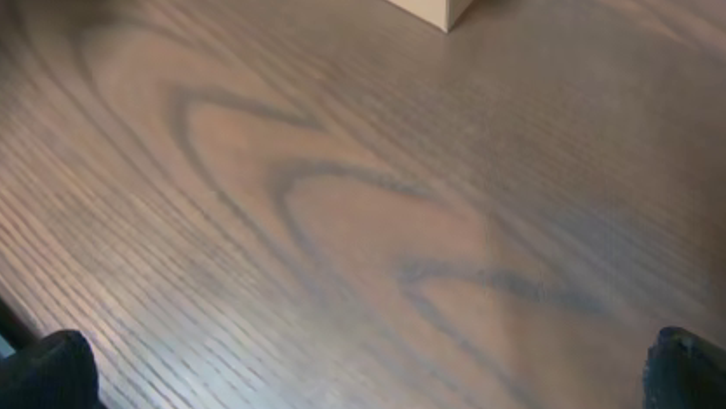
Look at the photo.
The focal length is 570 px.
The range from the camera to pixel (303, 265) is 13.0 in.
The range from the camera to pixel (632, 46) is 14.0 in.
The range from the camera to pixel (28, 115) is 15.1 in.
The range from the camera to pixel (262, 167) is 13.9 in.
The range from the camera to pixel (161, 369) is 12.5 in.
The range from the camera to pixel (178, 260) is 13.3 in.
